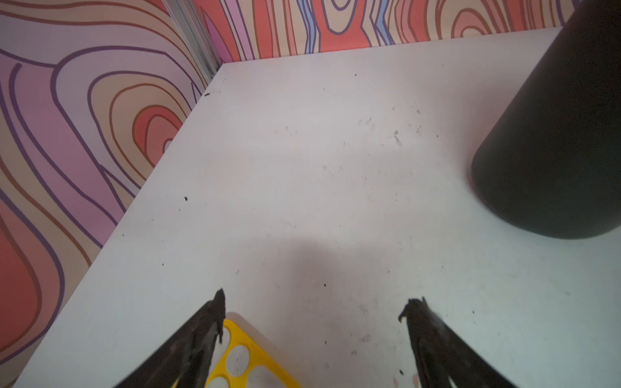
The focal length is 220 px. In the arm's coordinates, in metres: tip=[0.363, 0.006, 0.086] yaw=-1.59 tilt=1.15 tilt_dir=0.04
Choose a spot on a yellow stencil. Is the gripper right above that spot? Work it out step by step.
Yellow stencil: pixel (242, 356)
Spot straight below the gripper: (326, 336)
Offset right in the image: about -0.057 m
Offset up in the image: about -0.010 m
Image right, in the arm's axes = (cos(yaw), sin(yaw)) = (cos(-1.59), sin(-1.59)) = (-0.019, -1.000)
Image up, in the arm's axes = (-sin(yaw), cos(yaw)) = (1.000, -0.019)
Move = offset right * image right + offset up * image up = -0.057 * (-0.019, -1.000) + (-0.010) * (1.000, -0.019) = (-0.009, 0.057) m
Target = tip + move = (0.363, 0.006) + (-0.009, 0.057) = (0.354, 0.063) m
Distance to move = sqrt((-0.009)^2 + 0.057^2) = 0.058 m
Lined up (within 0.02 m)? 0.058 >= 0.02, so no
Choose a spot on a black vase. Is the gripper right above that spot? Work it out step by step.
Black vase: pixel (551, 134)
Spot straight below the gripper: (326, 336)
Offset right in the image: about 0.139 m
Offset up in the image: about 0.078 m
Image right, in the arm's axes = (cos(yaw), sin(yaw)) = (cos(-1.59), sin(-1.59)) = (-0.019, -1.000)
Image up, in the arm's axes = (-sin(yaw), cos(yaw)) = (1.000, -0.019)
Move = offset right * image right + offset up * image up = 0.139 * (-0.019, -1.000) + 0.078 * (1.000, -0.019) = (0.075, -0.140) m
Target = tip + move = (0.363, 0.006) + (0.075, -0.140) = (0.438, -0.134) m
Distance to move = sqrt(0.075^2 + (-0.140)^2) = 0.159 m
Lined up (within 0.02 m)? 0.159 >= 0.02, so no
